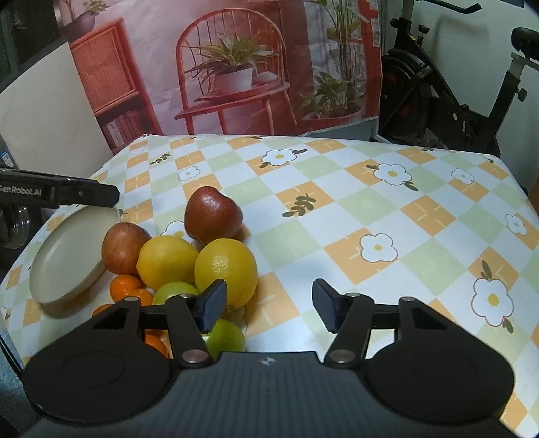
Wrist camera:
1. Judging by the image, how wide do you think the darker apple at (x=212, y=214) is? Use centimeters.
It's about 6.3 centimeters across.
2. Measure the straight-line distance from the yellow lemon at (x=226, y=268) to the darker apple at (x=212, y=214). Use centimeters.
The distance is about 6.9 centimeters.
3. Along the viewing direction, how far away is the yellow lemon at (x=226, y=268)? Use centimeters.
Approximately 19.1 centimeters.
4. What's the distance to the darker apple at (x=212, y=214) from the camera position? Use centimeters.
Around 24.1 centimeters.
